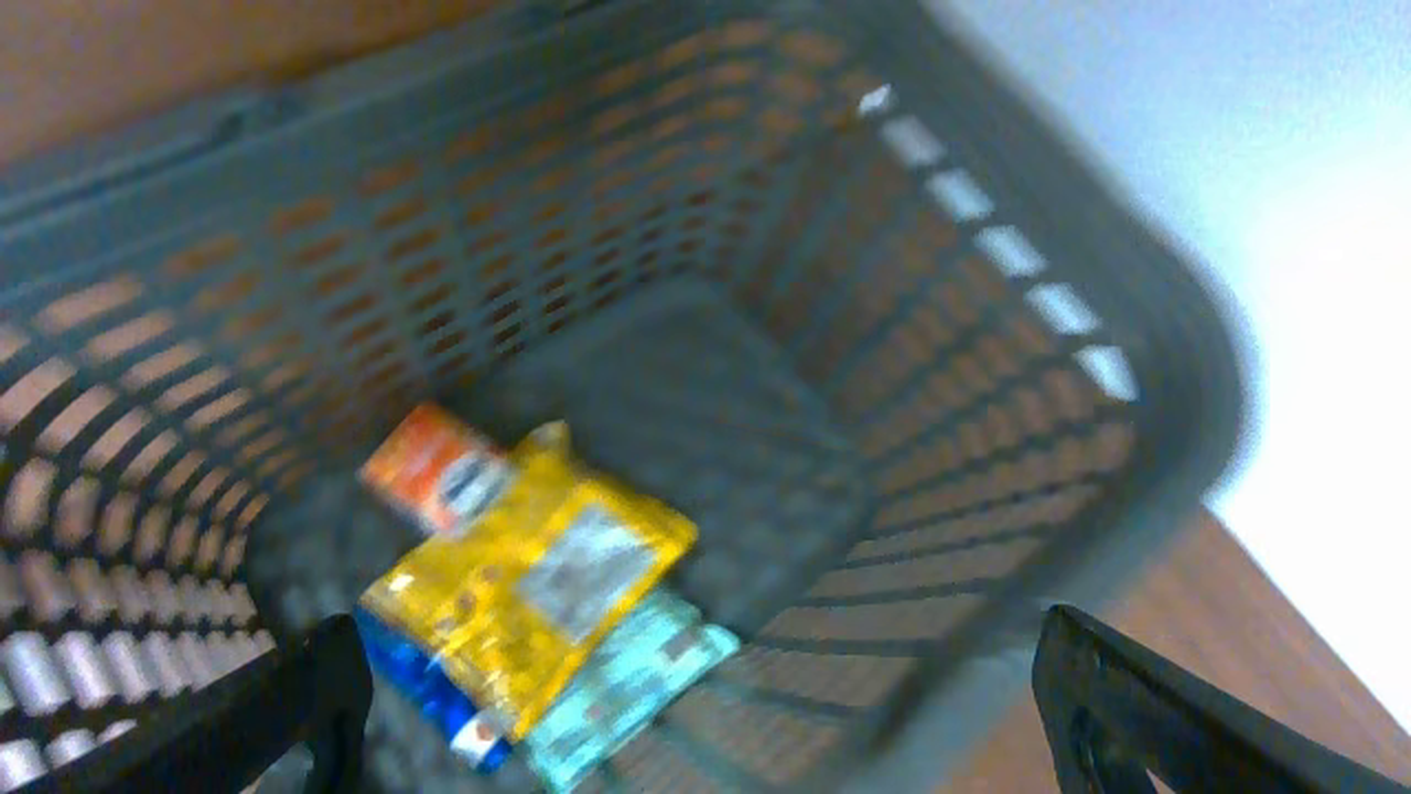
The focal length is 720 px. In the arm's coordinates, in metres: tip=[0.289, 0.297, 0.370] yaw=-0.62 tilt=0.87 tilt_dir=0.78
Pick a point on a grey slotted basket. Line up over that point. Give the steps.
Grey slotted basket: pixel (708, 228)
Spot straight below the gripper: (591, 685)
Gap right in the image ≈ 0.057 m
Gap up in the image ≈ 0.284 m
Image right, in the arm's axes = (cos(yaw), sin(yaw)) = (cos(-0.62), sin(-0.62)) = (0.814, -0.581)
Image up, in the arm's axes = (-sin(yaw), cos(yaw)) = (0.581, 0.814)
Move = gap right × image right + gap up × image up = 0.057 × (0.814, -0.581) + 0.284 × (0.581, 0.814) = (0.211, 0.198) m
Target = tip + move = (0.289, 0.297) + (0.211, 0.198) = (0.500, 0.495) m
Length of the move = √(0.211² + 0.198²) = 0.289 m
Lined up before moving (within 0.02 m)? 0.289 ≥ 0.02, so no
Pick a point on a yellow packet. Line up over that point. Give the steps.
Yellow packet: pixel (508, 596)
Spot straight below the gripper: (591, 685)
Gap right in the image ≈ -0.049 m
Gap up in the image ≈ 0.048 m
Image right, in the arm's axes = (cos(yaw), sin(yaw)) = (cos(-0.62), sin(-0.62)) = (0.814, -0.581)
Image up, in the arm's axes = (-sin(yaw), cos(yaw)) = (0.581, 0.814)
Move = gap right × image right + gap up × image up = -0.049 × (0.814, -0.581) + 0.048 × (0.581, 0.814) = (-0.012, 0.068) m
Target = tip + move = (0.289, 0.297) + (-0.012, 0.068) = (0.277, 0.365) m
Length of the move = √((-0.012)² + 0.068²) = 0.069 m
Lined up before moving (within 0.02 m)? 0.069 ≥ 0.02, so no
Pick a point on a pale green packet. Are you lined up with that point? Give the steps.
Pale green packet: pixel (664, 649)
Spot straight below the gripper: (591, 685)
Gap right in the image ≈ 0.040 m
Gap up in the image ≈ 0.020 m
Image right, in the arm's axes = (cos(yaw), sin(yaw)) = (cos(-0.62), sin(-0.62)) = (0.814, -0.581)
Image up, in the arm's axes = (-sin(yaw), cos(yaw)) = (0.581, 0.814)
Move = gap right × image right + gap up × image up = 0.040 × (0.814, -0.581) + 0.020 × (0.581, 0.814) = (0.044, -0.007) m
Target = tip + move = (0.289, 0.297) + (0.044, -0.007) = (0.333, 0.290) m
Length of the move = √(0.044² + (-0.007)²) = 0.045 m
Lined up (within 0.02 m)? 0.045 ≥ 0.02, so no
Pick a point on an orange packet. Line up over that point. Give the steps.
Orange packet: pixel (437, 473)
Spot straight below the gripper: (591, 685)
Gap right in the image ≈ -0.094 m
Gap up in the image ≈ 0.112 m
Image right, in the arm's axes = (cos(yaw), sin(yaw)) = (cos(-0.62), sin(-0.62)) = (0.814, -0.581)
Image up, in the arm's axes = (-sin(yaw), cos(yaw)) = (0.581, 0.814)
Move = gap right × image right + gap up × image up = -0.094 × (0.814, -0.581) + 0.112 × (0.581, 0.814) = (-0.011, 0.146) m
Target = tip + move = (0.289, 0.297) + (-0.011, 0.146) = (0.278, 0.443) m
Length of the move = √((-0.011)² + 0.146²) = 0.146 m
Lined up before moving (within 0.02 m)? 0.146 ≥ 0.02, so no
